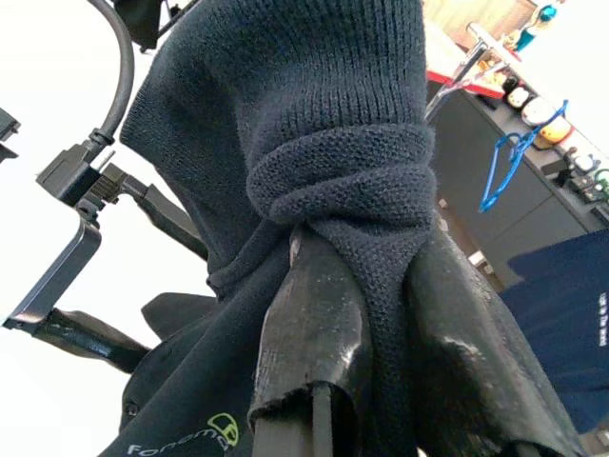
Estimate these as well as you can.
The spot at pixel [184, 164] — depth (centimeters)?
12.2 centimeters
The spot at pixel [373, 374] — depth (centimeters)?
6.0 centimeters
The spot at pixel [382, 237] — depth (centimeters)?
6.4 centimeters
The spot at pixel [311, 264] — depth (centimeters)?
6.2 centimeters
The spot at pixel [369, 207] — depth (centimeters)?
6.4 centimeters
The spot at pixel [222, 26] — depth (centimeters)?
8.2 centimeters
